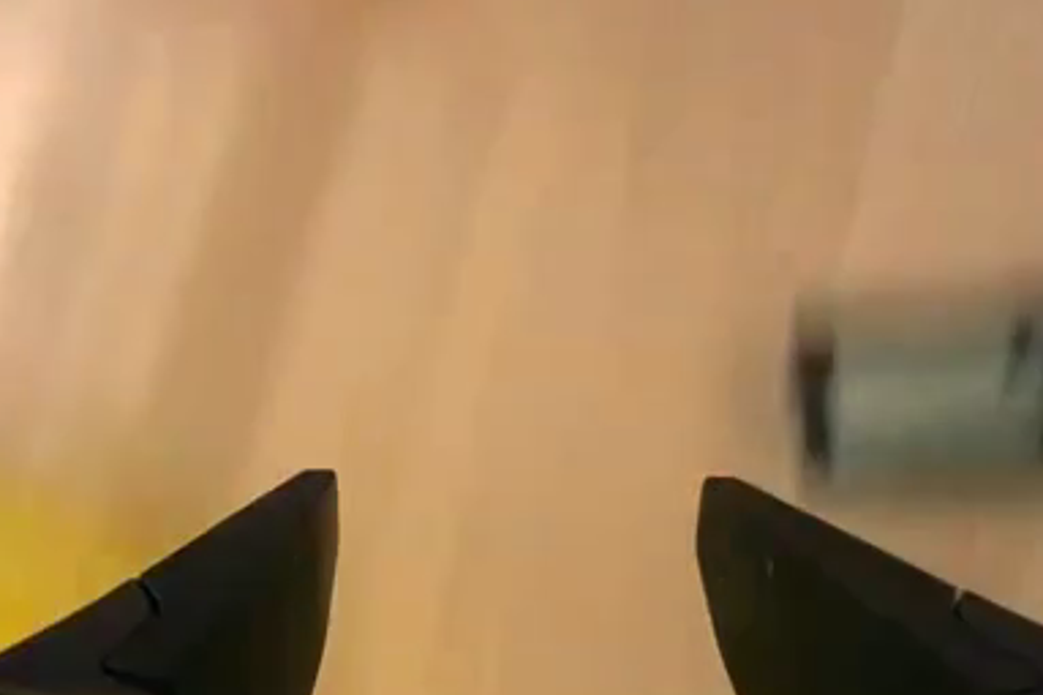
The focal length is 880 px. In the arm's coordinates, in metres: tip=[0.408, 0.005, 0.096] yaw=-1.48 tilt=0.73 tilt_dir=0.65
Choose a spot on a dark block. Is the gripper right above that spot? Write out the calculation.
Dark block: pixel (984, 377)
Where the gripper would land: (675, 546)
Offset right in the image ≈ 0.064 m
Offset up in the image ≈ 0.030 m
Image right, in the arm's axes = (cos(yaw), sin(yaw)) = (cos(-1.48), sin(-1.48)) = (0.091, -0.996)
Image up, in the arm's axes = (-sin(yaw), cos(yaw)) = (0.996, 0.091)
Move = offset right × image right + offset up × image up = 0.064 × (0.091, -0.996) + 0.030 × (0.996, 0.091) = (0.036, -0.061) m
Goal = tip + move = (0.408, 0.005) + (0.036, -0.061) = (0.444, -0.056) m
Distance to move = √(0.036² + (-0.061)²) = 0.071 m
Lined up (within 0.02 m)? 0.071 ≥ 0.02, so no
